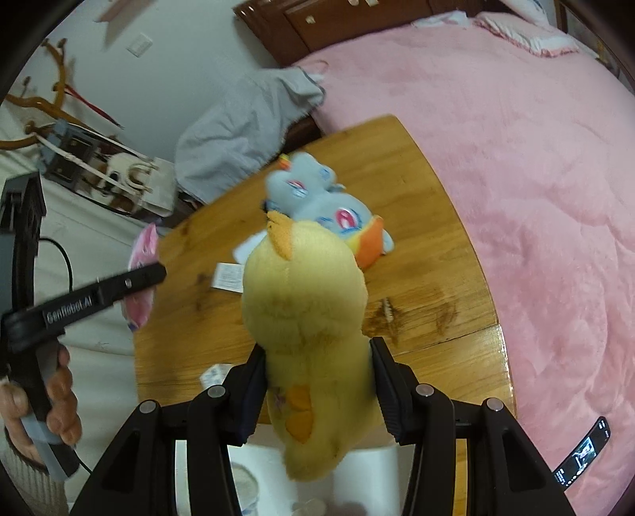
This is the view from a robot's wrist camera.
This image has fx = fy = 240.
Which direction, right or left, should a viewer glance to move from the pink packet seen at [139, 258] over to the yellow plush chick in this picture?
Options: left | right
right
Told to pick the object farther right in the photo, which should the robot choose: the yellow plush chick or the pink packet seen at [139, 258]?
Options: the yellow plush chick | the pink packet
the yellow plush chick
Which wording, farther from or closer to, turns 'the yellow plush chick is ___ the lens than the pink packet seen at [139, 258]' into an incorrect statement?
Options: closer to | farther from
farther from
